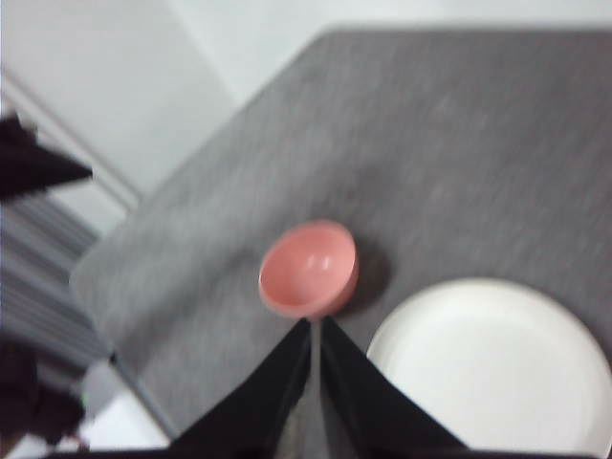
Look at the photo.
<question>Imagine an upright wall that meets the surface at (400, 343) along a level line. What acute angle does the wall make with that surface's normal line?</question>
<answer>About 30°.</answer>
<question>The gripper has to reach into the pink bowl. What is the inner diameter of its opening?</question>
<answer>About 11 cm.</answer>
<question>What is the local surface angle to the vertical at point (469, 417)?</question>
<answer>About 88°.</answer>
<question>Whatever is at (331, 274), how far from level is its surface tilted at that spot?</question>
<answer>About 17°.</answer>
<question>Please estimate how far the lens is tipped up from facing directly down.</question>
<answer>About 47°.</answer>
